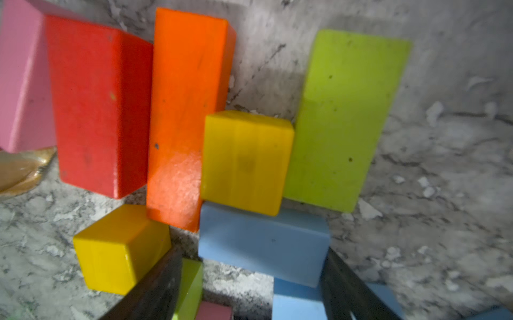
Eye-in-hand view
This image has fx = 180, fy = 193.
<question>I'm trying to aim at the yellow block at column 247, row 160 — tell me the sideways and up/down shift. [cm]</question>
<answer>left 0.2 / up 5.9</answer>
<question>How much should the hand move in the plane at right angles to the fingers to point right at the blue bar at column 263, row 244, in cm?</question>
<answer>right 0.6 / up 1.5</answer>
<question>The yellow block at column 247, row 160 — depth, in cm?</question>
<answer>6.0</answer>
